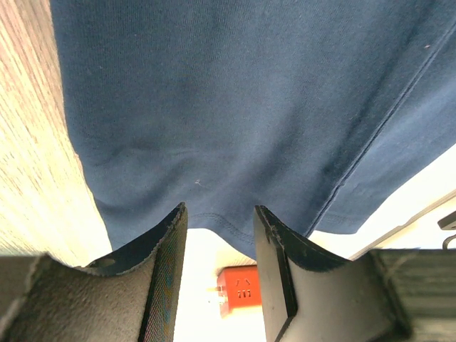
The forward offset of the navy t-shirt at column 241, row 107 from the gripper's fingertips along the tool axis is 0.027 m.
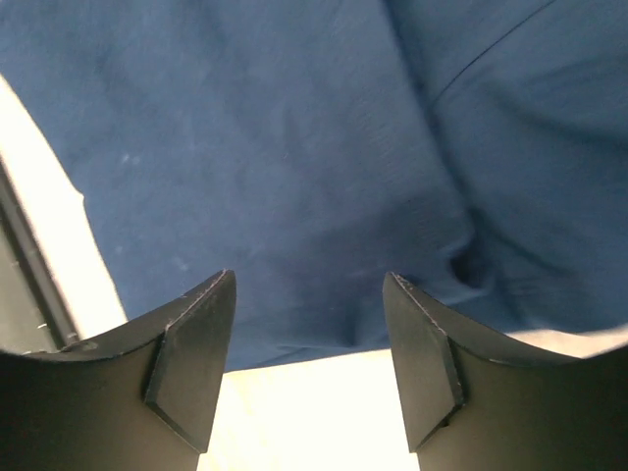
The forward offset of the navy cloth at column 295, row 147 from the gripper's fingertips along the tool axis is 0.061 m.
